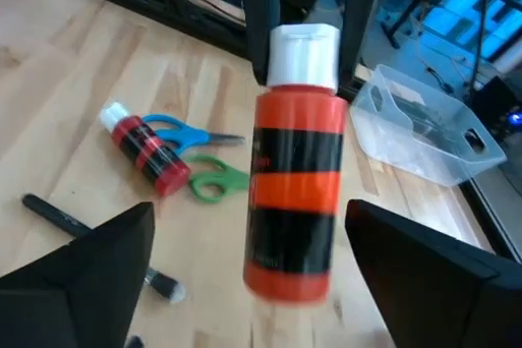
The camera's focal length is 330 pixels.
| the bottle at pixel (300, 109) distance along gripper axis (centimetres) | 1.4 |
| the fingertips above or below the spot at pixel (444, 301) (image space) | above |
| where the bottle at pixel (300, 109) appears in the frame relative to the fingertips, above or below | above |
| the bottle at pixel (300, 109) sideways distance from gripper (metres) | right by 0.014 |
